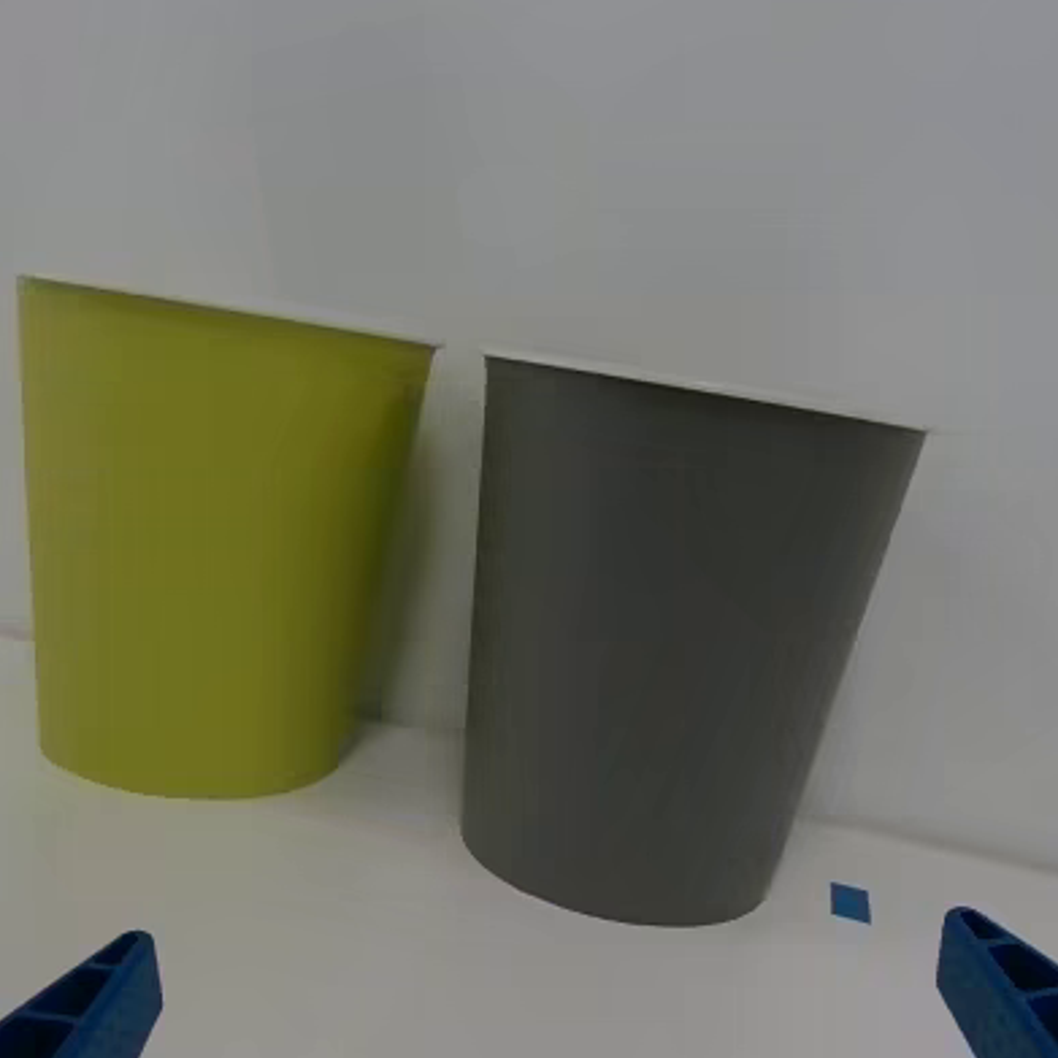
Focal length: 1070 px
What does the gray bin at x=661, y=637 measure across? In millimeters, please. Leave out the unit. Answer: 161
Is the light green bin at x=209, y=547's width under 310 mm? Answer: yes
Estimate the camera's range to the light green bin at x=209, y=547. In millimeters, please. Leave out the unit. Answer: 468
